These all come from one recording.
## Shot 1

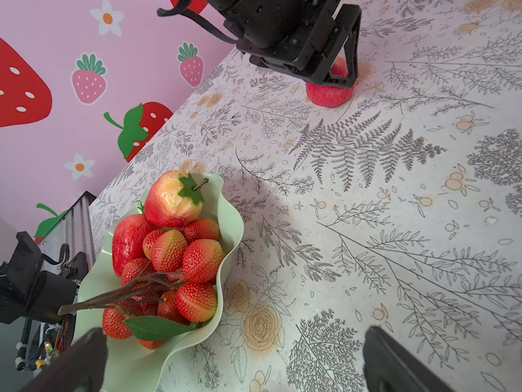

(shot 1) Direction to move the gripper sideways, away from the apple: right.
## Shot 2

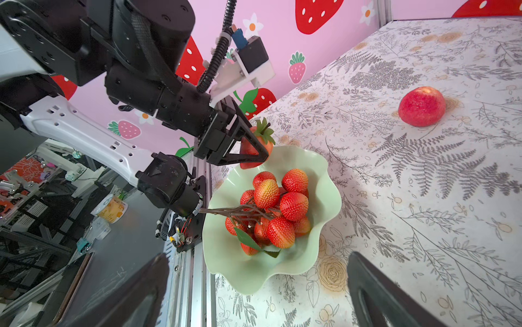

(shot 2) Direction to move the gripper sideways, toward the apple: right.
